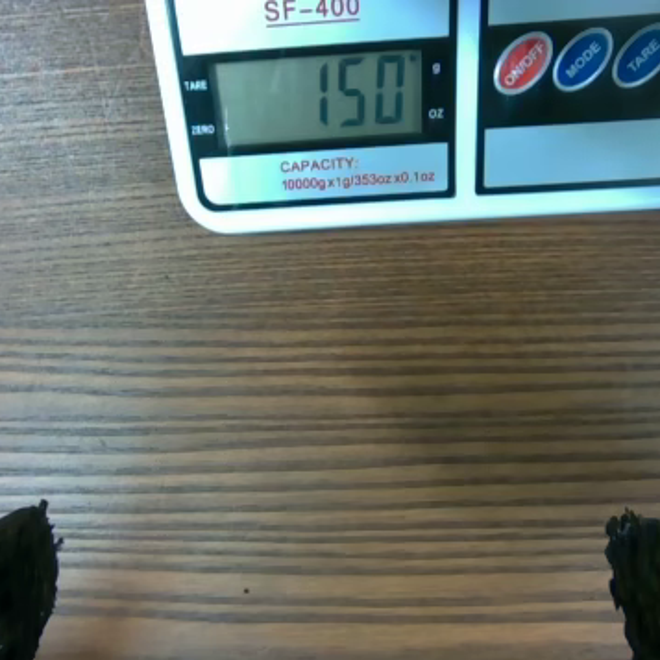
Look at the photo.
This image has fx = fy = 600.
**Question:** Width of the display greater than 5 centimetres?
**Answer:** nope

